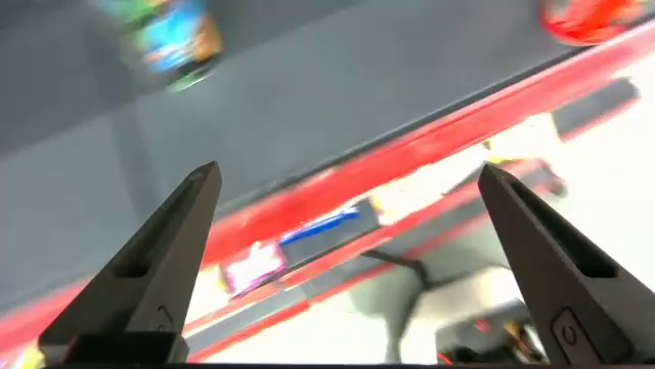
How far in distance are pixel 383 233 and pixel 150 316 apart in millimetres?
608

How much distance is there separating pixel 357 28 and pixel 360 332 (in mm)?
971

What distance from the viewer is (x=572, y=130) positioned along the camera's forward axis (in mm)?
702

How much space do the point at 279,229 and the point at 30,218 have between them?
0.21 m

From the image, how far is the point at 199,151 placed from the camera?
0.927 ft

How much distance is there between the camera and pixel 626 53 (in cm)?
29.1

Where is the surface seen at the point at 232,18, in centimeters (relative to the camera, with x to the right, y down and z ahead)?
(-9.4, -16.9, 32.8)

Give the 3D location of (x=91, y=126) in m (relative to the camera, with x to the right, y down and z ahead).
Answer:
(-0.216, -0.059, 0.304)

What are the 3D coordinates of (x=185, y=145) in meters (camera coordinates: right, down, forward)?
(-0.122, -0.039, 0.286)

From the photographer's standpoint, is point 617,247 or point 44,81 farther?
point 617,247

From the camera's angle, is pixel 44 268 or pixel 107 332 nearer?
pixel 107 332

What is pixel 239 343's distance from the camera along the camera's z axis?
106.8 centimetres

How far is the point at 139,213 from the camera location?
10.59 inches

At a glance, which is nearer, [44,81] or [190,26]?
[190,26]

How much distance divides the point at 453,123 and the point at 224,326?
95.6 centimetres

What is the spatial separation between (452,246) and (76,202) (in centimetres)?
107.5

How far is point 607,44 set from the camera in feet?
0.93

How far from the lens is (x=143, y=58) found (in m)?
0.32

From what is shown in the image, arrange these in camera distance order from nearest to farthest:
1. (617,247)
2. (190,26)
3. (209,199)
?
(209,199) < (190,26) < (617,247)

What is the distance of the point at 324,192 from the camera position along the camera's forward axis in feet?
0.88

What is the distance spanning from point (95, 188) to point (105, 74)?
0.388ft

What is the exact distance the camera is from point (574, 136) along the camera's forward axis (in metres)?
0.71

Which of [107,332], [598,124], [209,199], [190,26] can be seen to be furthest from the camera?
[598,124]
